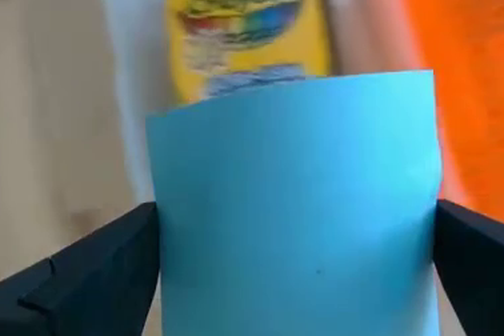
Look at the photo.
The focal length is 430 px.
how much left or right till im lined up with the small yellow-green crayon pack seen at (248, 27)
I need it in m. Return JSON. Use signs: + is right.
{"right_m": -0.017}
For the tool to point directly at the small yellow-green crayon pack seen at (248, 27), does it move up or down in the camera picture? Return JSON.
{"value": "up"}
